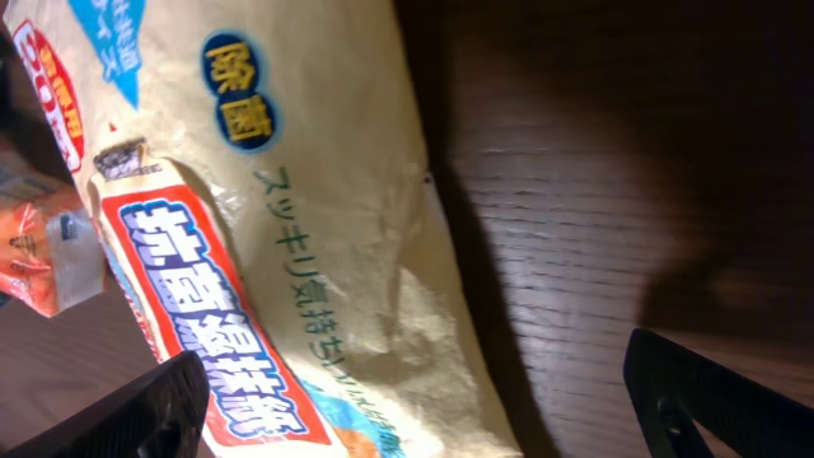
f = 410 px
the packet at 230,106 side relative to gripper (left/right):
Left.
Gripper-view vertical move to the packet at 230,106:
Up.
